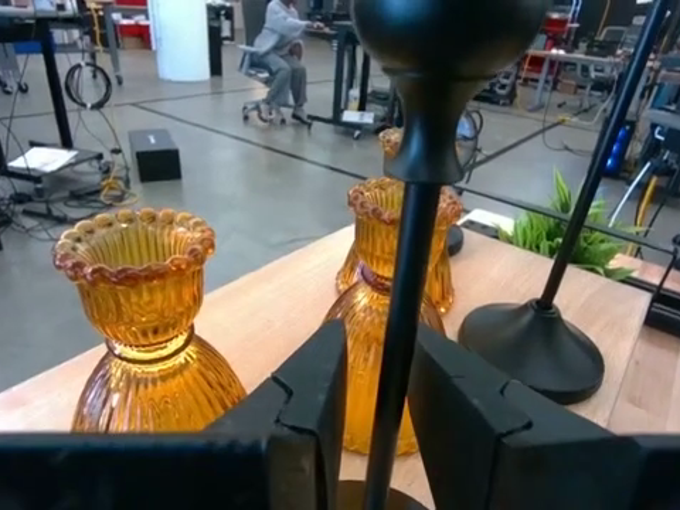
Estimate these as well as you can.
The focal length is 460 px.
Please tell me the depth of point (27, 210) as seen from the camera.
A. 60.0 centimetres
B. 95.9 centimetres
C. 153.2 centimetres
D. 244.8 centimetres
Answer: D
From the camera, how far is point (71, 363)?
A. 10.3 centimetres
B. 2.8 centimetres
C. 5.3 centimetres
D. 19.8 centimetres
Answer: D
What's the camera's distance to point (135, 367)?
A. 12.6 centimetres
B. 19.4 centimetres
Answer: A
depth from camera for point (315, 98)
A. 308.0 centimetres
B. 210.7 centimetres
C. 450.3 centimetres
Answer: C
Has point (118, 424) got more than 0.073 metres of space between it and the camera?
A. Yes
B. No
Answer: A
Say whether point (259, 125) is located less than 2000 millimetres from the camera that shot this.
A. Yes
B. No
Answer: B
